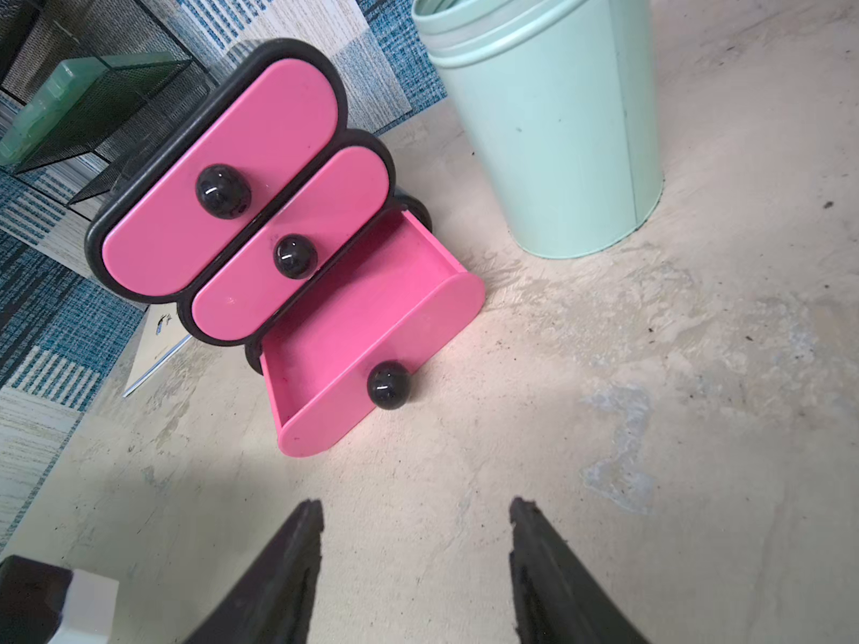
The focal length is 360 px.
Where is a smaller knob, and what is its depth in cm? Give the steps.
Position in the image: (293, 251)
Endpoints: (274, 257), (317, 257)
Span in the image = 317 - 274 = 43 px
Real span ~ 2.9 cm
Distance = focal length * real span / span in the image = 360 * 2.9 / 43 = 24.3 cm
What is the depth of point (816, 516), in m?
0.136
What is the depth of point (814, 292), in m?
0.170
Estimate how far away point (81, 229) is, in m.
0.707
